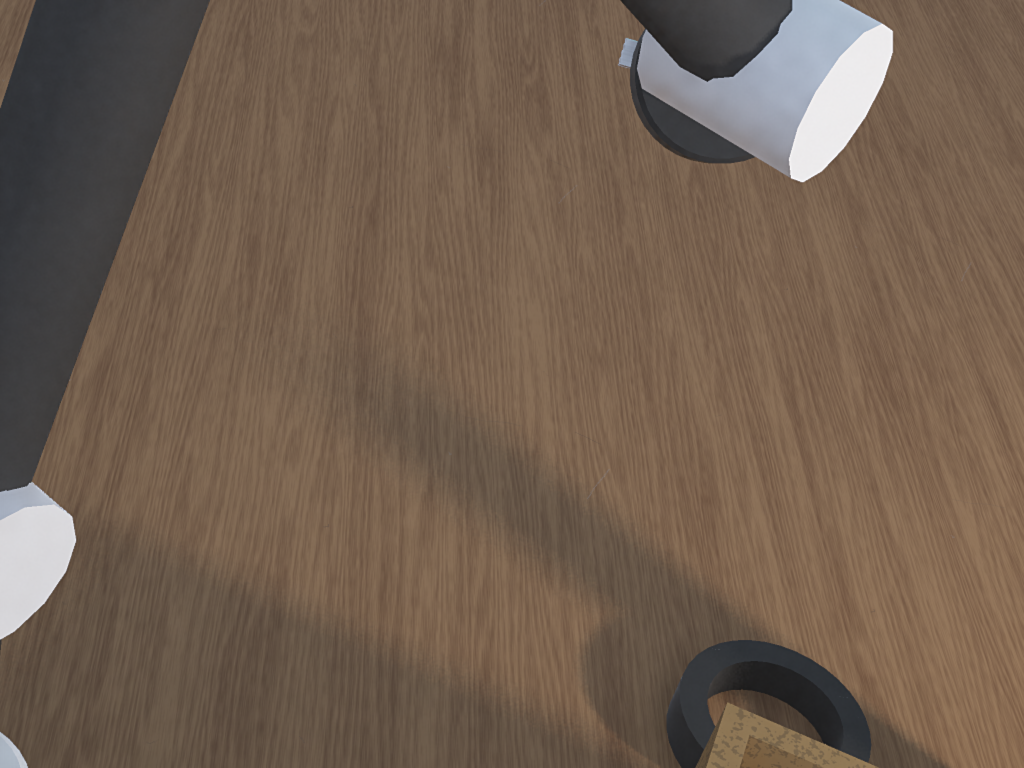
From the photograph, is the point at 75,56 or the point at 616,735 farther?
the point at 616,735

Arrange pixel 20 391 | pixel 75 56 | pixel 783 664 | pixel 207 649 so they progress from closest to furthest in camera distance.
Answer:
pixel 75 56, pixel 20 391, pixel 207 649, pixel 783 664

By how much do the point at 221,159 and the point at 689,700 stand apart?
56.0 cm

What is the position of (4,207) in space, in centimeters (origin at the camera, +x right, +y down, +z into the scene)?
(-16.8, -5.8, 56.6)

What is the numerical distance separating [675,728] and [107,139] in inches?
19.04

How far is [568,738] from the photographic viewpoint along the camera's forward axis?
0.893m

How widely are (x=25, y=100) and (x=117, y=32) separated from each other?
0.041 m

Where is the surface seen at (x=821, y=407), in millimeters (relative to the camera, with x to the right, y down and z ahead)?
(214, 16, 1181)

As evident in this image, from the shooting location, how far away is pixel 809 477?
3.662ft

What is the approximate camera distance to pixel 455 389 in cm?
109.7

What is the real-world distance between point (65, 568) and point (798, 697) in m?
0.450

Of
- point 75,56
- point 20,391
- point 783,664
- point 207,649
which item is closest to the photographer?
point 75,56

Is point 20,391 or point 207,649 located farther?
point 207,649

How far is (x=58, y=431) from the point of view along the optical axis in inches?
38.50

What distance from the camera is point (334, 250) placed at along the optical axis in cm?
118.4

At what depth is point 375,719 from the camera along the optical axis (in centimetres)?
87.2

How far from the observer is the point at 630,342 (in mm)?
1185

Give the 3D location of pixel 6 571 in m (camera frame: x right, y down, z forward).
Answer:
(-0.185, 0.069, 0.626)

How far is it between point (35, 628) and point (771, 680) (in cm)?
39.5

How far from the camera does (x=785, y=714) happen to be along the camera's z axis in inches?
37.21

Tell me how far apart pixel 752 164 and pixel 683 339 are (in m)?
0.283

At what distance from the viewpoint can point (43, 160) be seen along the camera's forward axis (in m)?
0.558
